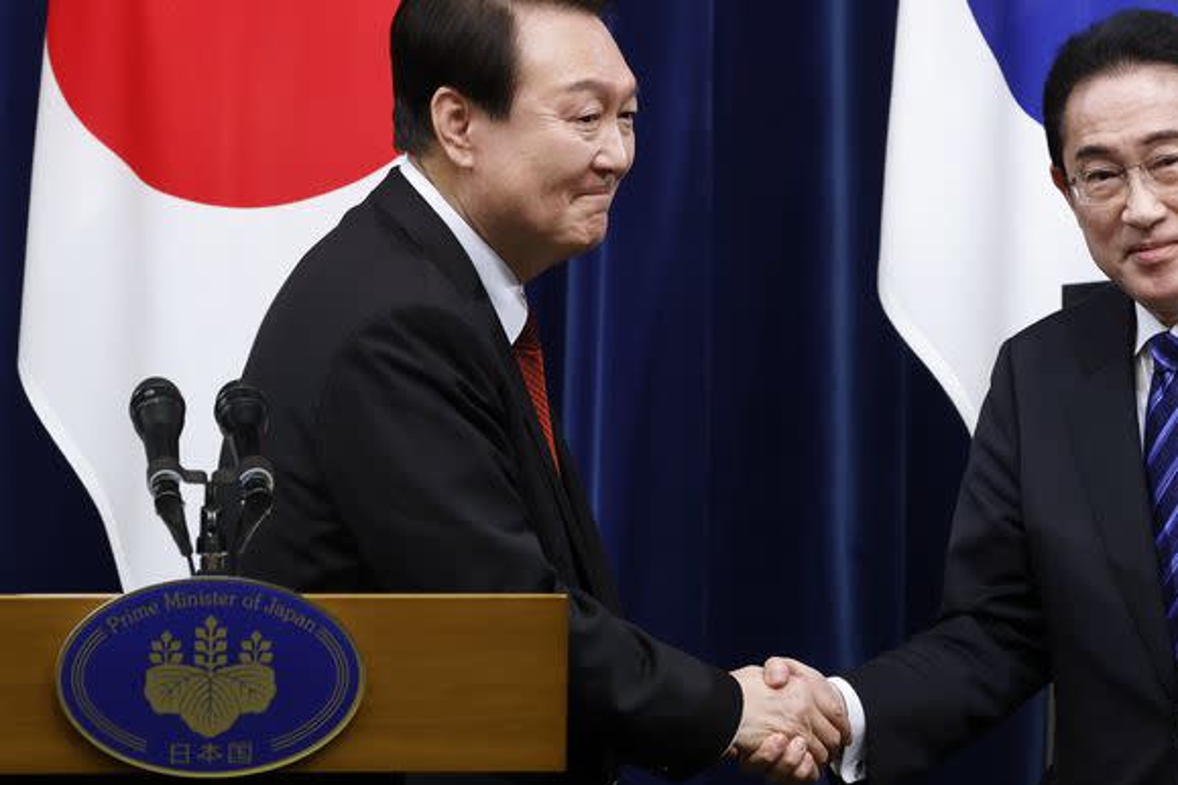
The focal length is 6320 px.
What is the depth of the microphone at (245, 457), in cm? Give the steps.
Opposite edges: (231, 381), (244, 550)
Physical size parallel to the image plane ≈ 11.7 cm
Size in pixels = √((244 - 231)² + (550 - 381)²) = 169 px
Depth = focal length × physical size / size in pixels = 6320 × 11.7 / 169 = 437.5 cm
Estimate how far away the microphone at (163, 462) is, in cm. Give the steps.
Opposite edges: (173, 381), (181, 555)
Physical size parallel to the image plane ≈ 12.0 cm
Size in pixels = √((181 - 173)² + (555 - 381)²) = 174 px
Depth = focal length × physical size / size in pixels = 6320 × 12.0 / 174 = 435.9 cm
